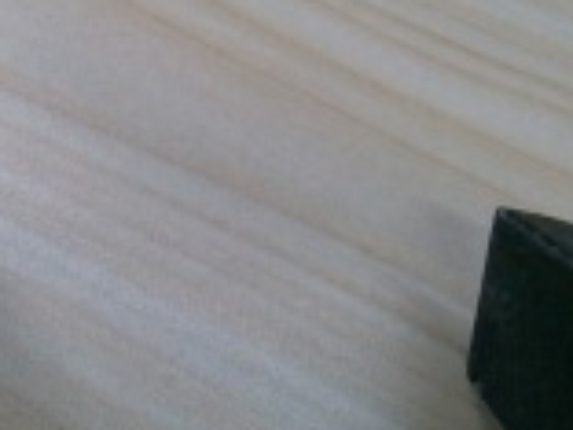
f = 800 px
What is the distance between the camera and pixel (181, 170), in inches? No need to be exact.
Approximately 5 in.
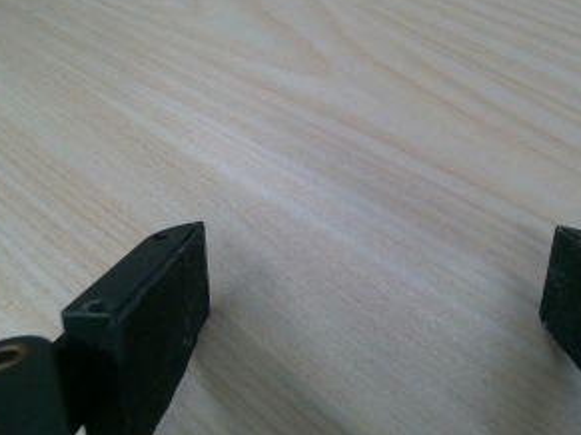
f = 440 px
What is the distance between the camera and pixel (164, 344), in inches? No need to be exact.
Approximately 3 in.
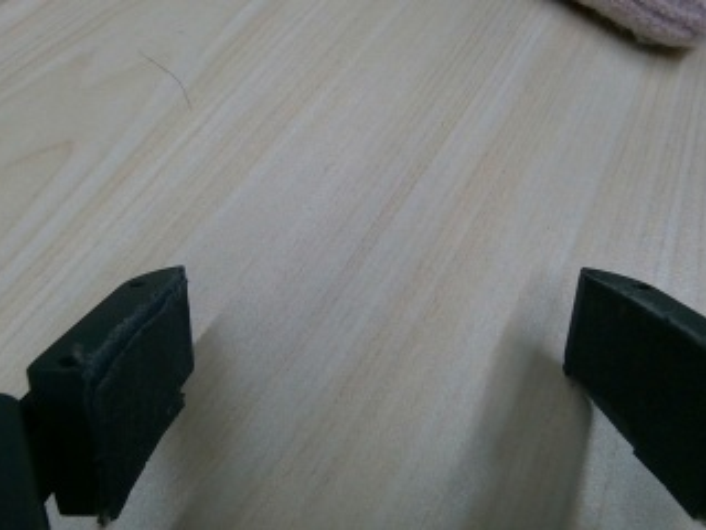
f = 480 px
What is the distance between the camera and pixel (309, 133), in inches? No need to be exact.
Approximately 5 in.
